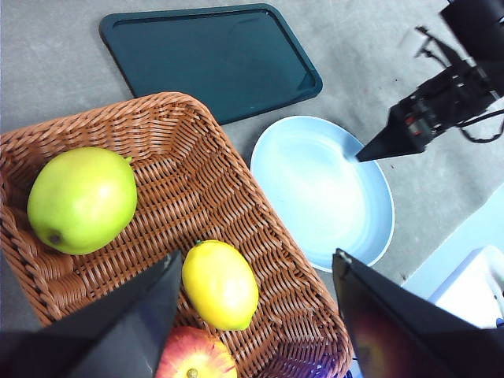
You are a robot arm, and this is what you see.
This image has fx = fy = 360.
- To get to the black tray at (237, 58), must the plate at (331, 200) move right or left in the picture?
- Left.
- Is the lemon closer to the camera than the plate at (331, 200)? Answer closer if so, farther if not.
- Closer.
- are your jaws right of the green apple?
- Yes.
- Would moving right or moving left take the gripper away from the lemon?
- Right.
